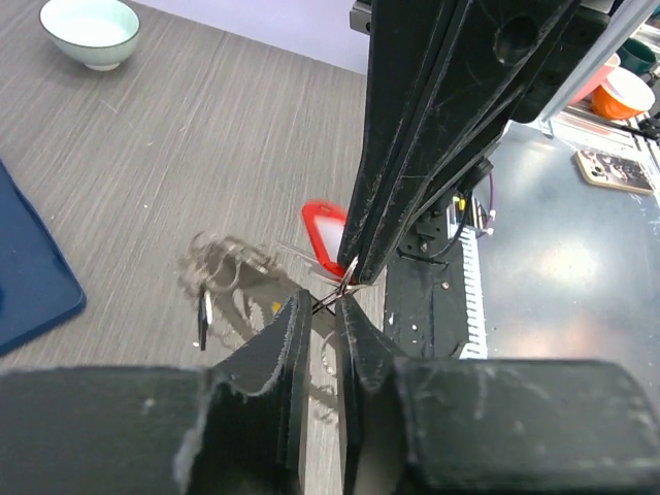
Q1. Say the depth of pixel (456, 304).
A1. about 486 millimeters

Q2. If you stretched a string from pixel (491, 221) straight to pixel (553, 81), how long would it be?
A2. about 473 millimeters

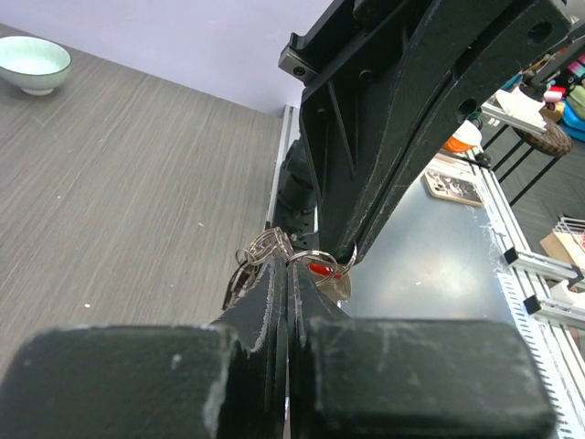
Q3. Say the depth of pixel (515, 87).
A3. about 1244 millimeters

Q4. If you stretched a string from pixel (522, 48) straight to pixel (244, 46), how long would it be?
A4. about 685 millimeters

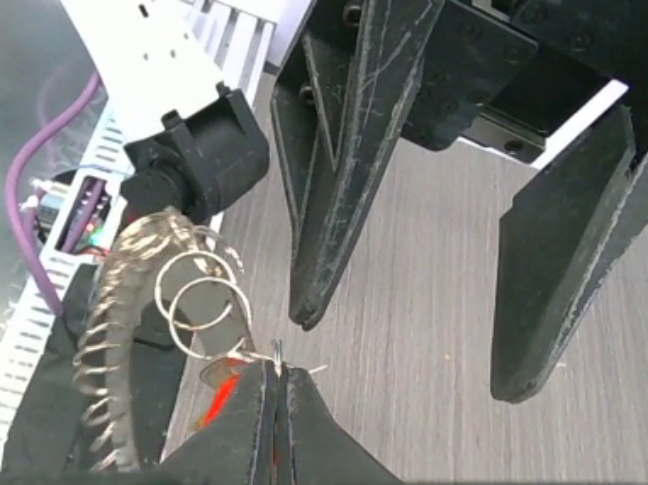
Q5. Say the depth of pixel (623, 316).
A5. about 671 millimeters

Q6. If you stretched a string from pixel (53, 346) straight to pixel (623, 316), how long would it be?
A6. about 535 millimeters

